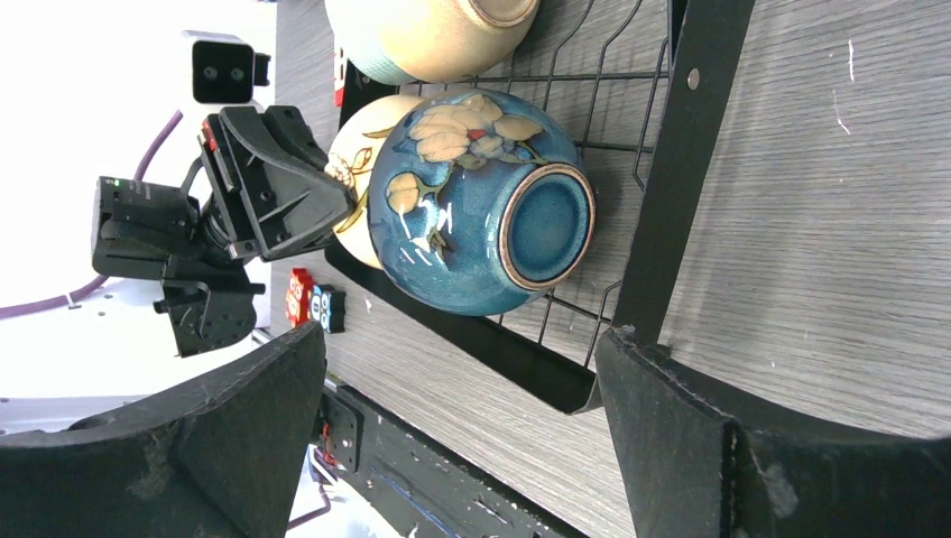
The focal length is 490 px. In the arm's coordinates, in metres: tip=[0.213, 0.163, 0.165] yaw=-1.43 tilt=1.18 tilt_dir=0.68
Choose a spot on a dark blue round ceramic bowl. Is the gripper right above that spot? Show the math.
Dark blue round ceramic bowl: pixel (480, 204)
Spot straight below the gripper: (696, 317)
Offset right in the picture ≈ -0.041 m
Offset up in the picture ≈ 0.051 m
Picture right, in the arm's axes = (cos(yaw), sin(yaw)) = (cos(-1.43), sin(-1.43)) = (0.140, -0.990)
Picture up, in the arm's axes = (-sin(yaw), cos(yaw)) = (0.990, 0.140)
Move = offset right · picture right + offset up · picture up = -0.041 · (0.140, -0.990) + 0.051 · (0.990, 0.140) = (0.045, 0.048) m
Goal = tip + move = (0.213, 0.163) + (0.045, 0.048) = (0.258, 0.211) m
Distance to move = √(0.045² + 0.048²) = 0.066 m
Lined up (within 0.02 m)? 0.066 ≥ 0.02, so no
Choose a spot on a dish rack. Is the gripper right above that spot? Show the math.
Dish rack: pixel (675, 128)
Spot straight below the gripper: (696, 317)
Offset right in the picture ≈ 0.019 m (as if seen from straight overhead; perspective puts the point's pixel left of the landing spot)
Offset up in the picture ≈ 0.081 m
Picture right, in the arm's axes = (cos(yaw), sin(yaw)) = (cos(-1.43), sin(-1.43)) = (0.140, -0.990)
Picture up, in the arm's axes = (-sin(yaw), cos(yaw)) = (0.990, 0.140)
Move = offset right · picture right + offset up · picture up = 0.019 · (0.140, -0.990) + 0.081 · (0.990, 0.140) = (0.083, -0.007) m
Goal = tip + move = (0.213, 0.163) + (0.083, -0.007) = (0.296, 0.156) m
Distance to move = √(0.083² + (-0.007)²) = 0.083 m
Lined up (within 0.02 m)? 0.083 ≥ 0.02, so no
